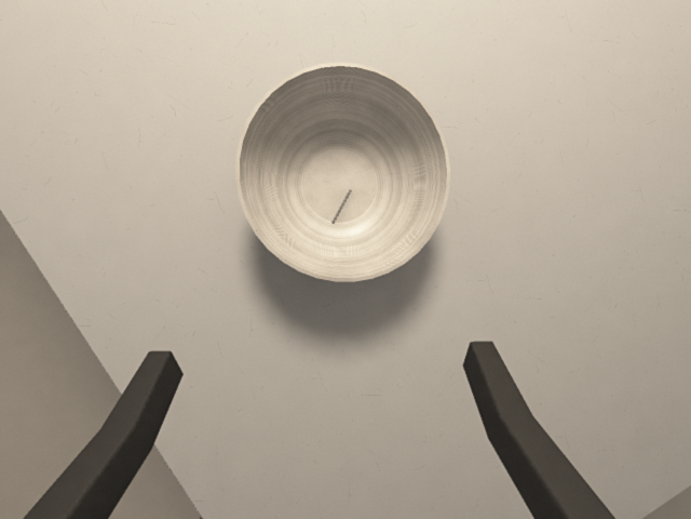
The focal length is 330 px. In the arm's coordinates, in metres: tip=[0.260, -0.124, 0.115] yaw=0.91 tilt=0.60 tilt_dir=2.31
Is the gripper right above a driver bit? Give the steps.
Driver bit: pixel (341, 205)
Spot straight below the gripper: (310, 285)
Offset right in the picture ≈ 0.033 m
Offset up in the picture ≈ 0.079 m
Picture right, in the arm's axes = (cos(yaw), sin(yaw)) = (cos(0.91), sin(0.91)) = (0.614, 0.790)
Picture up, in the arm's axes = (-sin(yaw), cos(yaw)) = (-0.790, 0.614)
Move = offset right × picture right + offset up × picture up = 0.033 × (0.614, 0.790) + 0.079 × (-0.790, 0.614) = (-0.042, 0.075) m
Target = tip + move = (0.260, -0.124) + (-0.042, 0.075) = (0.218, -0.049) m
Length of the move = √((-0.042)² + 0.075²) = 0.086 m
Lined up (within 0.02 m)? 0.086 ≥ 0.02, so no
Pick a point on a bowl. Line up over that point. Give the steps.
Bowl: pixel (335, 155)
Spot straight below the gripper: (310, 285)
Offset right in the picture ≈ 0.028 m
Offset up in the picture ≈ 0.128 m
Picture right, in the arm's axes = (cos(yaw), sin(yaw)) = (cos(0.91), sin(0.91)) = (0.614, 0.790)
Picture up, in the arm's axes = (-sin(yaw), cos(yaw)) = (-0.790, 0.614)
Move = offset right × picture right + offset up × picture up = 0.028 × (0.614, 0.790) + 0.128 × (-0.790, 0.614) = (-0.084, 0.101) m
Target = tip + move = (0.260, -0.124) + (-0.084, 0.101) = (0.176, -0.023) m
Length of the move = √((-0.084)² + 0.101²) = 0.131 m
Lined up before moving (within 0.02 m)? 0.131 ≥ 0.02, so no
